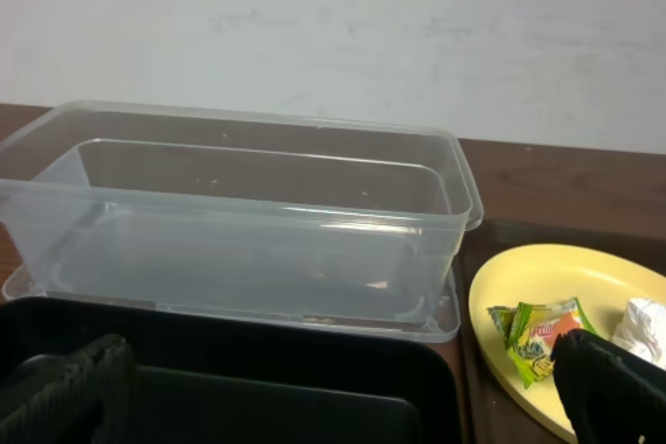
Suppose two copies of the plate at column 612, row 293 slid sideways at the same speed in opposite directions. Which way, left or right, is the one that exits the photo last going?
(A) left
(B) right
A
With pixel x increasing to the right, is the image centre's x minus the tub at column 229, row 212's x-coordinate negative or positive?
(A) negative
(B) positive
B
